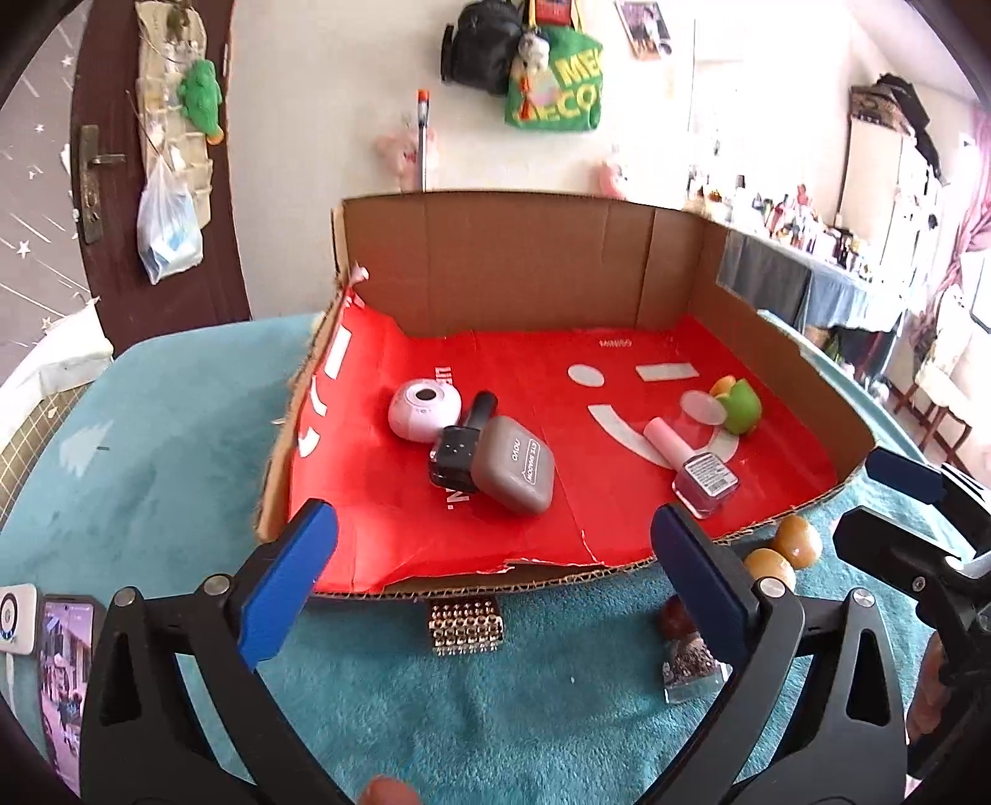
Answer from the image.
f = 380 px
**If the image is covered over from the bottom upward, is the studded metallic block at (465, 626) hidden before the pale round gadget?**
yes

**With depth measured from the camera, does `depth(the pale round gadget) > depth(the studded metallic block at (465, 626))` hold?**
yes

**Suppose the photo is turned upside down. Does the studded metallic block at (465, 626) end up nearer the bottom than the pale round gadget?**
no

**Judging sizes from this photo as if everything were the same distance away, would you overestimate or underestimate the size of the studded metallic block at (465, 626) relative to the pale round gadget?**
overestimate

